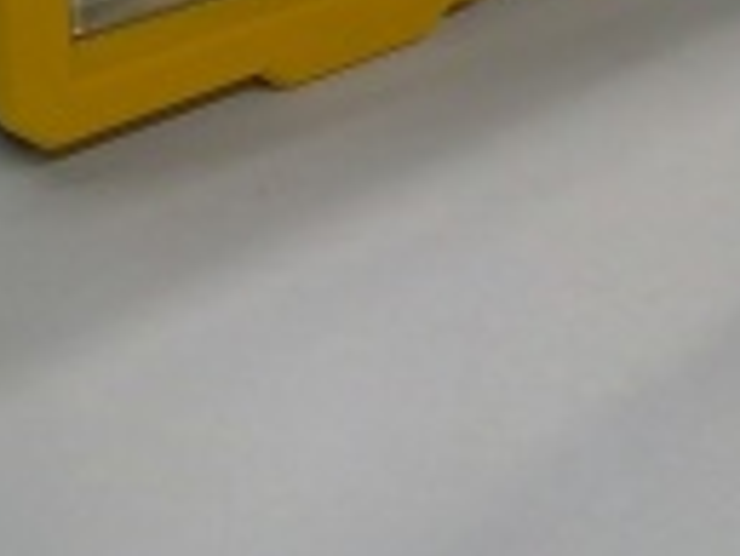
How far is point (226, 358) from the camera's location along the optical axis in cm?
24.7

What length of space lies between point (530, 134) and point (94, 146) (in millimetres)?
109

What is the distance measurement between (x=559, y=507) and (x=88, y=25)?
0.482 feet

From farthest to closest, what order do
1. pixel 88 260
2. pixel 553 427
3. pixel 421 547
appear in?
pixel 88 260
pixel 553 427
pixel 421 547

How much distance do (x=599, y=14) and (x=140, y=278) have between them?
174 mm

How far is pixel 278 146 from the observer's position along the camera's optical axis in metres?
0.301

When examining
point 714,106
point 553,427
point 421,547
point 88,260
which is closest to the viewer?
point 421,547

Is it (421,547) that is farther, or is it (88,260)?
(88,260)

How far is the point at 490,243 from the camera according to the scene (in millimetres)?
282

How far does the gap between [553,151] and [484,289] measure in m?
0.056

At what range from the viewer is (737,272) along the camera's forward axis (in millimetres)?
283

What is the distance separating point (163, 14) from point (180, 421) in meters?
0.108

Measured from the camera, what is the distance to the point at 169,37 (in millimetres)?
285

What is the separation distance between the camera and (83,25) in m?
0.277

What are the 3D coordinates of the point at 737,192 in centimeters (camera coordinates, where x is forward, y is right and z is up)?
(30.7, 8.8, 2.1)

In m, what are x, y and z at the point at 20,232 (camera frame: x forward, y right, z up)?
(0.268, -0.077, 0.010)

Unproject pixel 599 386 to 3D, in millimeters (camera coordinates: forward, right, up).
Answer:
(253, 44, -21)

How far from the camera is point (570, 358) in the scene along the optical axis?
0.258 meters

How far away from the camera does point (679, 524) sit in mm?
229

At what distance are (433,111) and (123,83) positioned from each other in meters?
0.083

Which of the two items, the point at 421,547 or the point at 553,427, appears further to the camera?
the point at 553,427

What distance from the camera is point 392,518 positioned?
0.223 metres
